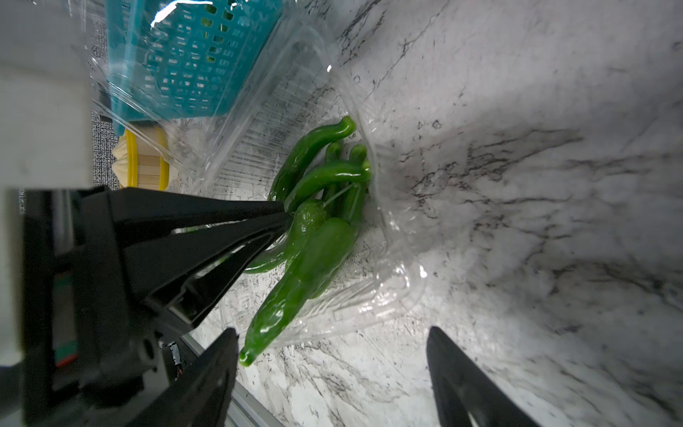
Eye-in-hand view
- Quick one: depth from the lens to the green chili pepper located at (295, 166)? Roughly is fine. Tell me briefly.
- Around 179 mm.
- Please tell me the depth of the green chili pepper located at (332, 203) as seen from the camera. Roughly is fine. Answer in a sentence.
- It's about 159 mm away.
